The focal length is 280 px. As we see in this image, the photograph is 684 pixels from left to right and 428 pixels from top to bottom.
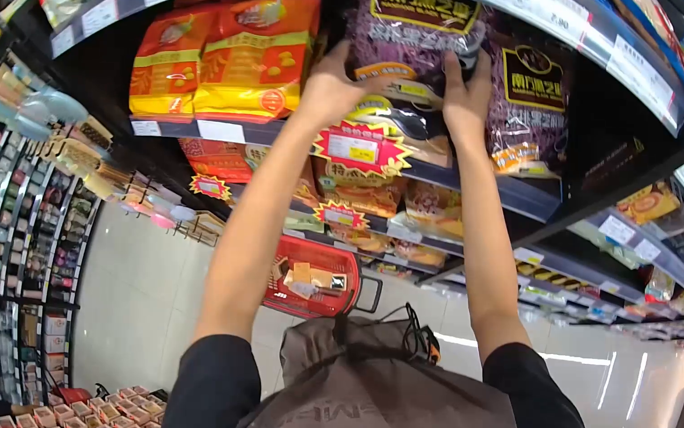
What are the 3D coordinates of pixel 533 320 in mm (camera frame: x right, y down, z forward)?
(1159, 593, 1290)

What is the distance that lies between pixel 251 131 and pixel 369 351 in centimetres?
42.8

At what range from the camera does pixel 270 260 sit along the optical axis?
31.6 centimetres

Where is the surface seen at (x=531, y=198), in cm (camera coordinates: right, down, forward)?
(29.9, -3.4, 36.6)

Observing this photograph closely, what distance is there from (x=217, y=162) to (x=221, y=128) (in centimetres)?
31.4

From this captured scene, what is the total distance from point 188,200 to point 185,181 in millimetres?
127

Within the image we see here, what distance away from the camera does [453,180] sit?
40.7 cm

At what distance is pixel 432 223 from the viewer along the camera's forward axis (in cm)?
64.8

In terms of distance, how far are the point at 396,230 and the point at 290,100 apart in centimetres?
45.1

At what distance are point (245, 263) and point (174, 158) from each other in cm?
55.3

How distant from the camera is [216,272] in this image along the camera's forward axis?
0.282 meters

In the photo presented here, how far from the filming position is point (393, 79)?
1.122ft

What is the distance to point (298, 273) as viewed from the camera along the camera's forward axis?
4.707ft

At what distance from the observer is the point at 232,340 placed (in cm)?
25.7

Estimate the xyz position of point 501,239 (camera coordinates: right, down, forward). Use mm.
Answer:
(208, 27, 319)

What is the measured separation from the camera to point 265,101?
393 millimetres

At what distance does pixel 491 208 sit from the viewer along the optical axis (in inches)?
12.48

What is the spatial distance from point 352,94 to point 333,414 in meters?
0.358
